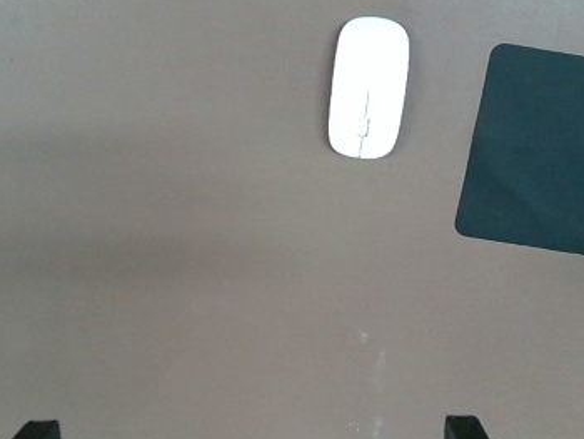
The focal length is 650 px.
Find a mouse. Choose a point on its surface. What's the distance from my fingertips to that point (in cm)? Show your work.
Where the fingertips would meet: pixel (256, 430), depth ≈ 16.4 cm
Mouse: pixel (367, 89), depth ≈ 51.7 cm
Ahead = object depth - fingertip depth = 51.7 - 16.4 = 35.3 cm
Right of the fingertips ≈ 6.7 cm
Down from the fingertips ≈ -13.9 cm
Distance = √(ahead² + right² + down²) = √(35.3² + 6.7² + (-13.9)²) = 38.5 cm
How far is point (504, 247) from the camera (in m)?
0.555
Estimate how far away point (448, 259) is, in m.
0.558
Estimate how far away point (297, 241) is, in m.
0.559
